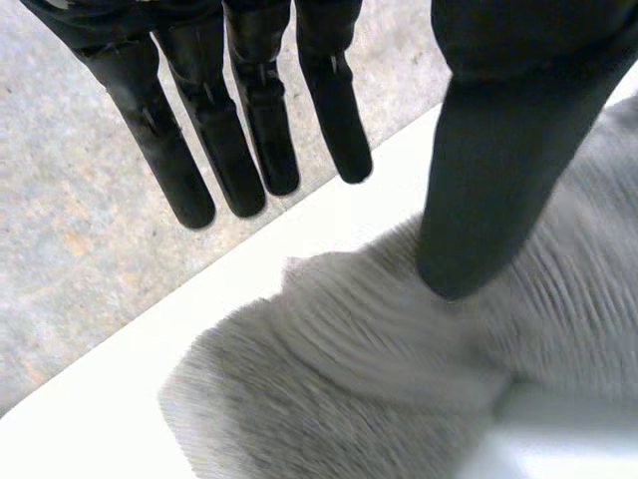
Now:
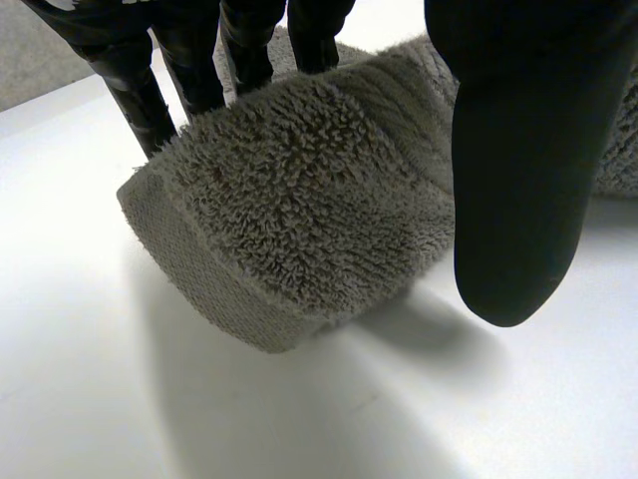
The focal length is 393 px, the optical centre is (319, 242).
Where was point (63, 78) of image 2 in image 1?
[172, 285]
